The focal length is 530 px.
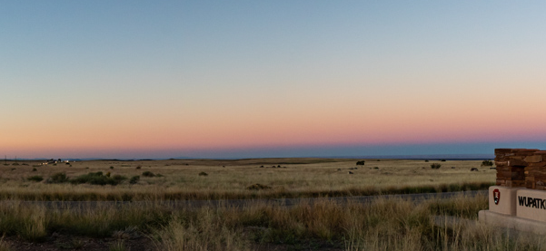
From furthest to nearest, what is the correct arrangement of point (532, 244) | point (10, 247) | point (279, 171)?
1. point (279, 171)
2. point (10, 247)
3. point (532, 244)

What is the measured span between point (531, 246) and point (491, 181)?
99.5ft

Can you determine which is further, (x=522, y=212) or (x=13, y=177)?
(x=13, y=177)

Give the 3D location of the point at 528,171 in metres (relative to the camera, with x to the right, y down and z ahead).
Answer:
(5.87, 1.07, 11.98)

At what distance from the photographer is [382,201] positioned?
54.5ft

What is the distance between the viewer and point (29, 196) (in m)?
23.6

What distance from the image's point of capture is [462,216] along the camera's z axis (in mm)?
15063

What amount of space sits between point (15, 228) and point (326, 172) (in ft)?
184

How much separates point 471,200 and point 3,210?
1417cm

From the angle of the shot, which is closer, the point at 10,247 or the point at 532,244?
the point at 532,244

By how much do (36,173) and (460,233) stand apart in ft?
185

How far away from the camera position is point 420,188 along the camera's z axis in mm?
29472

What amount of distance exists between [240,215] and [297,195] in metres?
12.5

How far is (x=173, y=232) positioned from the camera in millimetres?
9424

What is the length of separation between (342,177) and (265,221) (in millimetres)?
36993

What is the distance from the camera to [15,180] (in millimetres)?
44092

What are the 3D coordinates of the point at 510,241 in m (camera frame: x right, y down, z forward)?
(3.94, 1.93, 8.62)

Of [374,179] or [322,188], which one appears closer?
[322,188]

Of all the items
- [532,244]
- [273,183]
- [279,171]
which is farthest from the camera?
[279,171]

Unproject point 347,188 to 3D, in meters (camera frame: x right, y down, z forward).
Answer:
(4.17, 3.52, 29.34)

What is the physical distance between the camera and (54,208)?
53.1 feet

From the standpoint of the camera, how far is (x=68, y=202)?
20760 millimetres

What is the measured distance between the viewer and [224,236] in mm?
10478
